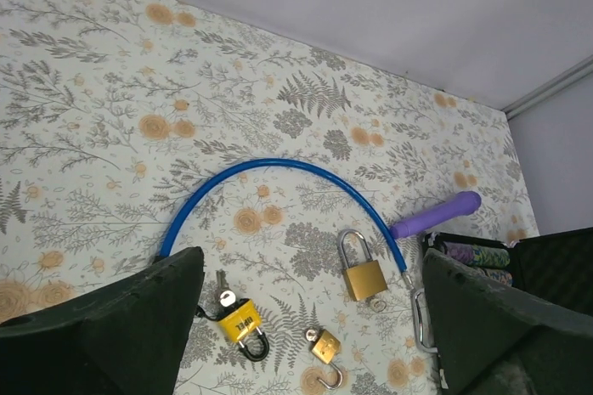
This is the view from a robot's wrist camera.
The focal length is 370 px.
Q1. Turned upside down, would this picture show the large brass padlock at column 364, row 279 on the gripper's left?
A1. yes

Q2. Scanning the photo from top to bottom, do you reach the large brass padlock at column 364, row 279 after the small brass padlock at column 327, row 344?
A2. no

